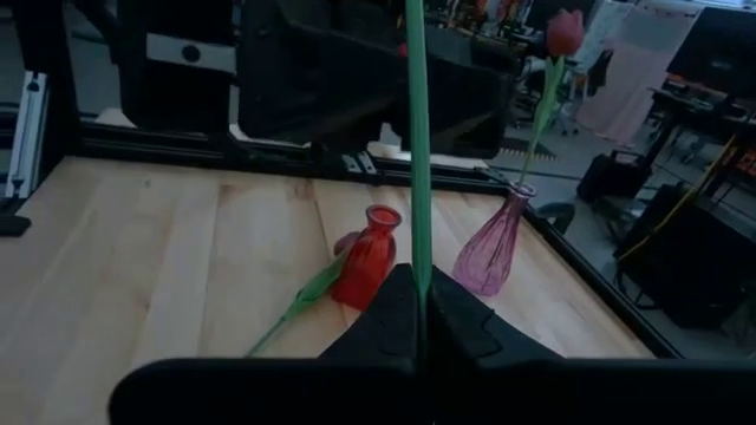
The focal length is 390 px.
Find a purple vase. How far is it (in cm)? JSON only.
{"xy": [484, 260], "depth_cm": 47.8}
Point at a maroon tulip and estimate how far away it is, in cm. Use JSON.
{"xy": [565, 33], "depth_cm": 41.2}
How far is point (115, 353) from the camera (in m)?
0.306
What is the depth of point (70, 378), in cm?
28.2
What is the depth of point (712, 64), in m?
2.302
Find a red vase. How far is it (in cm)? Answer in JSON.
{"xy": [369, 265], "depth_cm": 39.1}
